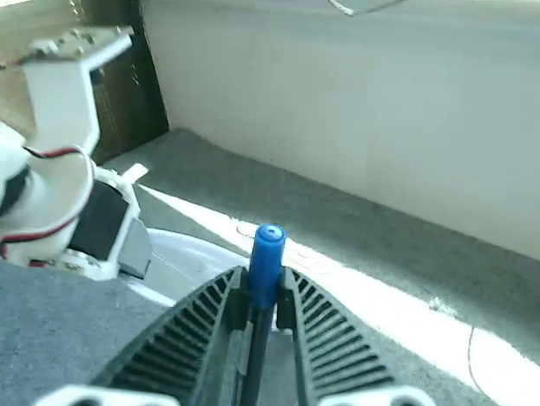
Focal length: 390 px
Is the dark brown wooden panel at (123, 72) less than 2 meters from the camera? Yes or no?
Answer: yes
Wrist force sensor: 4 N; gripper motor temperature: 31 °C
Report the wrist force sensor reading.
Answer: 4 N
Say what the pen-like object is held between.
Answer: The pen-like object is held between the two ribbed gripper fingers.
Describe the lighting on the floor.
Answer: Bright, overexposed strip of light, with shade around it
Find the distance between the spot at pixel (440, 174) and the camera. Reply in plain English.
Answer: 0.476 meters or so.
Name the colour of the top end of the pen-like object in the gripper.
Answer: The top end is blue.
